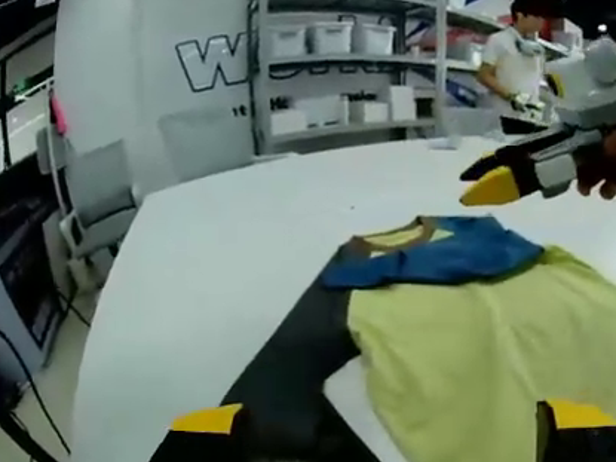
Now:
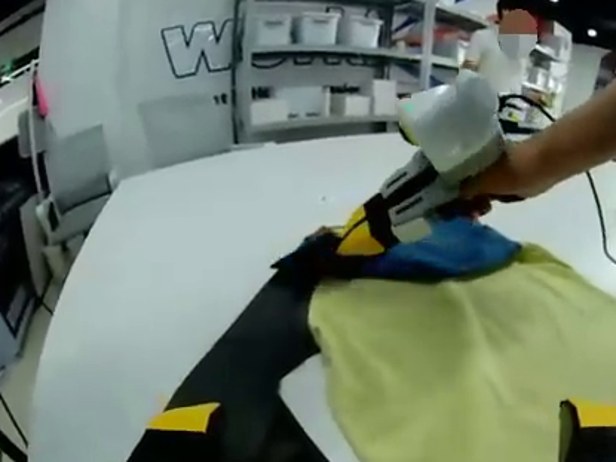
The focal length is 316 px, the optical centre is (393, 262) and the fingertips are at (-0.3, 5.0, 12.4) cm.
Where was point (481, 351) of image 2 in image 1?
[508, 348]
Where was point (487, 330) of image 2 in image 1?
[513, 328]
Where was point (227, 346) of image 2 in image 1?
[274, 350]
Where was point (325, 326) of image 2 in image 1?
[364, 329]
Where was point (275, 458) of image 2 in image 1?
[323, 450]
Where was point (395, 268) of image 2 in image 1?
[425, 272]
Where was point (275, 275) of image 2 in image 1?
[313, 283]
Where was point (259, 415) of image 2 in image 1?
[306, 412]
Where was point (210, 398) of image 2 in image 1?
[236, 400]
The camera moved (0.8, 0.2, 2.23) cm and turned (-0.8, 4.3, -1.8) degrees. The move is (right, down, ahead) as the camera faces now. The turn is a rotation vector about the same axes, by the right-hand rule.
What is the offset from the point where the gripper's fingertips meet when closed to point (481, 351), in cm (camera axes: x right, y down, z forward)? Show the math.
Match in image 1: (508, 348)
Lens distortion: small
Without the rotation = (508, 348) rotated by (0.8, -4.3, 1.8) degrees = (479, 344)
Disparity in y = 344 - 351 = -7 px, too small to triangulate
Depth: about 26.2 cm
Right of the camera: about 7.8 cm
Down from the camera: about 7.8 cm
Offset = (right, down, depth) - fingertips = (7.8, 7.8, 26.2) - (-0.3, 5.0, 12.4) = (8.1, 2.8, 13.8) cm
Between the fingers? no
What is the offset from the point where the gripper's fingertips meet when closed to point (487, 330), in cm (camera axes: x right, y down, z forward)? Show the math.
Match in image 1: (513, 328)
Lens distortion: small
Without the rotation = (513, 328) rotated by (0.8, -4.3, 1.8) degrees = (484, 325)
Disparity in y = 325 - 330 = -5 px, too small to triangulate
Depth: about 28.7 cm
Right of the camera: about 9.0 cm
Down from the camera: about 6.5 cm
Offset = (right, down, depth) - fingertips = (9.0, 6.5, 28.7) - (-0.3, 5.0, 12.4) = (9.3, 1.5, 16.3) cm
Between the fingers? no
